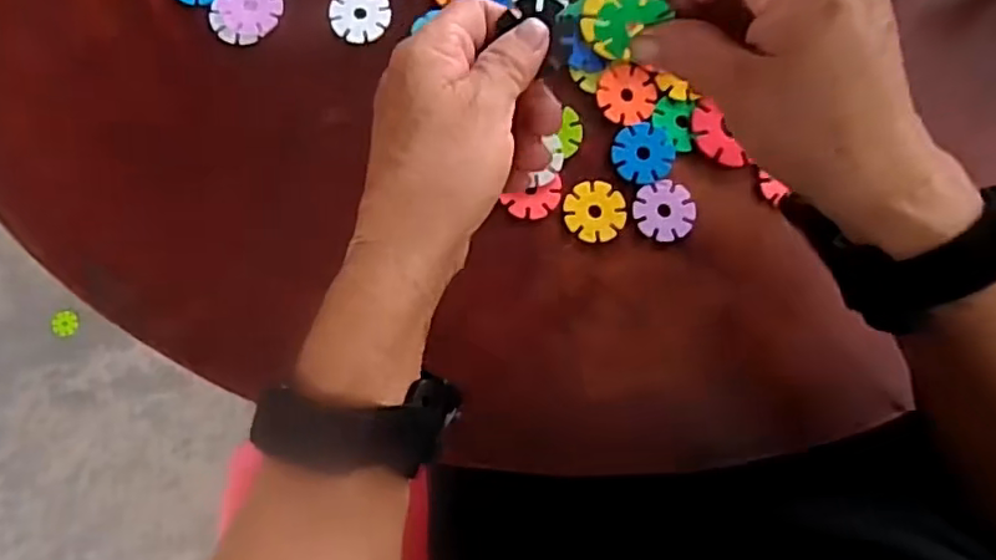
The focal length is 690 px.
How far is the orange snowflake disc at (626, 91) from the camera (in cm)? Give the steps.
Edge pixels: (595, 94), (658, 94)
Physical size ≈ 3.3 cm
Apparent size = 658 − 595 = 63 px
Distance from the camera = focal length × physical size ÷ apparent size = 690 × 3.3 ÷ 63 = 36.1 cm
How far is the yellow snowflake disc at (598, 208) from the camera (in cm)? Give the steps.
Edge pixels: (562, 212), (627, 212)
Physical size ≈ 3.4 cm
Apparent size = 627 − 562 = 65 px
Distance from the camera = focal length × physical size ÷ apparent size = 690 × 3.4 ÷ 65 = 36.1 cm
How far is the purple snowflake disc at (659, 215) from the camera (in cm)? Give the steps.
Edge pixels: (631, 212), (696, 212)
Physical size ≈ 3.4 cm
Apparent size = 696 − 631 = 65 px
Distance from the camera = focal length × physical size ÷ apparent size = 690 × 3.4 ÷ 65 = 36.1 cm
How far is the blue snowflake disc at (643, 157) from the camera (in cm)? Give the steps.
Edge pixels: (610, 154), (676, 154)
Physical size ≈ 3.4 cm
Apparent size = 676 − 610 = 66 px
Distance from the camera = focal length × physical size ÷ apparent size = 690 × 3.4 ÷ 66 = 35.5 cm
